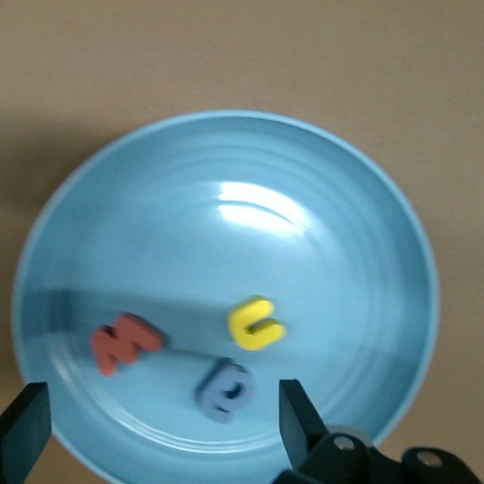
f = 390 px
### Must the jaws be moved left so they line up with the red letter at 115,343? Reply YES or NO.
YES.

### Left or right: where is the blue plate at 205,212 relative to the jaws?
right

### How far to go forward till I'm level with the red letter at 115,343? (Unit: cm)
3.3

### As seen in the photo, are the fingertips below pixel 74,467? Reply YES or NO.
NO.

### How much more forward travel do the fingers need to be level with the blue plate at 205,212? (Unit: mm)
35

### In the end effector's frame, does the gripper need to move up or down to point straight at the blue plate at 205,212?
up

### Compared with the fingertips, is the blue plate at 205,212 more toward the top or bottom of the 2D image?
Top.

